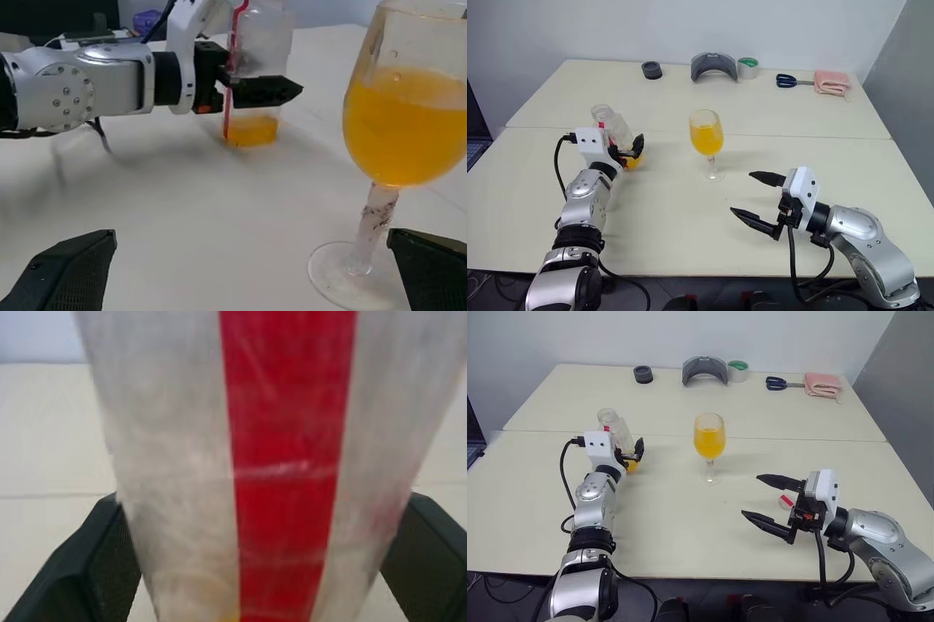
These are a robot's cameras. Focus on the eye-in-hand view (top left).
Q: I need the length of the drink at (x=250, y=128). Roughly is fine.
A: 56 millimetres
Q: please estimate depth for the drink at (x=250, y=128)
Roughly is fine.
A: 413 millimetres
